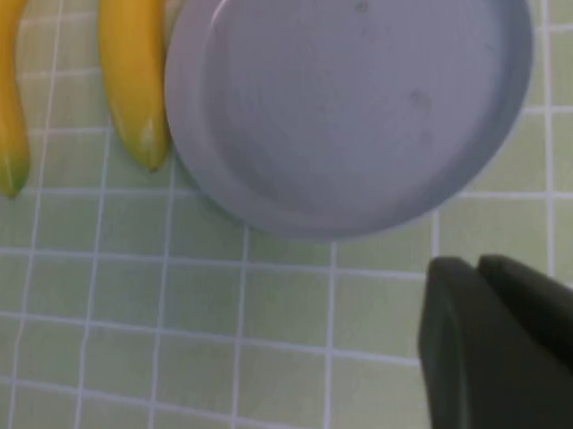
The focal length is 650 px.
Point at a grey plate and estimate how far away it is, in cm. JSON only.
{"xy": [347, 77], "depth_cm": 35.3}
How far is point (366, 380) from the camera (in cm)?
31.8
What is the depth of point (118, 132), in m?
0.389
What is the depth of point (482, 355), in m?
0.082
